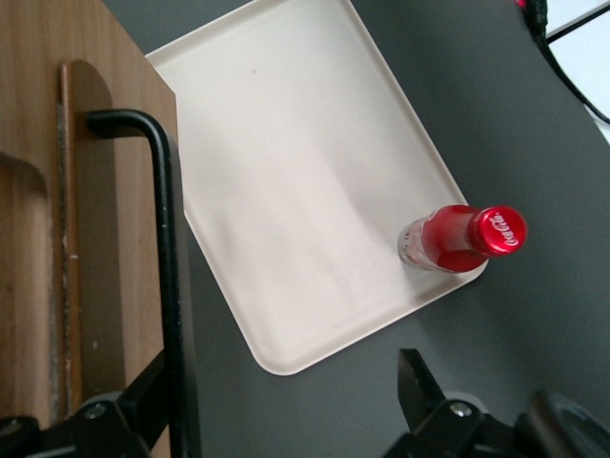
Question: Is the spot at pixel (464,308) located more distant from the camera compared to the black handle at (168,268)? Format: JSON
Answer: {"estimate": true}

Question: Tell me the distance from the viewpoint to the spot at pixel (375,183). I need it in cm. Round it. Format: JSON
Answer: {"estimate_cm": 41}

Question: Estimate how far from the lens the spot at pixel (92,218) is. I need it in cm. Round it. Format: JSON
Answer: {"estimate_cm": 14}

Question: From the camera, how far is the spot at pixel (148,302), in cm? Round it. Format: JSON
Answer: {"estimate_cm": 18}

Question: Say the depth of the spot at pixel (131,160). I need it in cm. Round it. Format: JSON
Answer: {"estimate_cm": 18}

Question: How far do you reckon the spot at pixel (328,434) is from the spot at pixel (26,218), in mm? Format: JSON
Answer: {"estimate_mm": 364}

